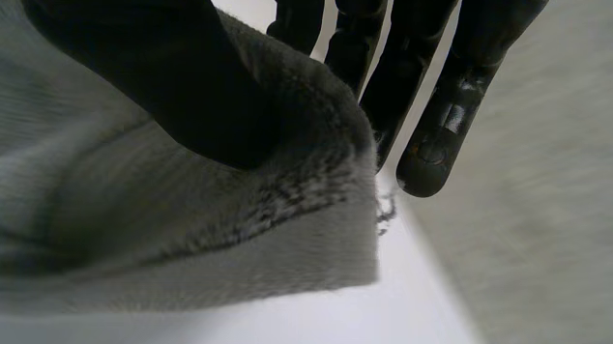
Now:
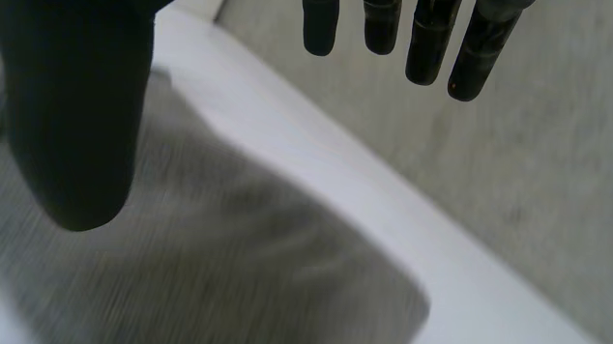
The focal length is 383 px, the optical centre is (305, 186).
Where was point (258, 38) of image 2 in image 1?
out of view
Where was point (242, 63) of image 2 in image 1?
out of view
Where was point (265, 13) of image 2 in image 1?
out of view
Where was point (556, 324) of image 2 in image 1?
[415, 249]
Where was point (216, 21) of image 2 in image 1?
out of view
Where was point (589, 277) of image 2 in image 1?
[459, 220]
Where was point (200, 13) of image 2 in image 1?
out of view
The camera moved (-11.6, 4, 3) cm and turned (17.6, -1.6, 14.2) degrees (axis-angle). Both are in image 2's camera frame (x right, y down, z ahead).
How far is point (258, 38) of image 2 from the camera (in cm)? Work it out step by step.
Match in image 1: out of view, so can't triangulate
Estimated depth: about 86.2 cm
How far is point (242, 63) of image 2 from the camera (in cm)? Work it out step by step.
Match in image 1: out of view, so can't triangulate
Estimated depth: about 76.3 cm
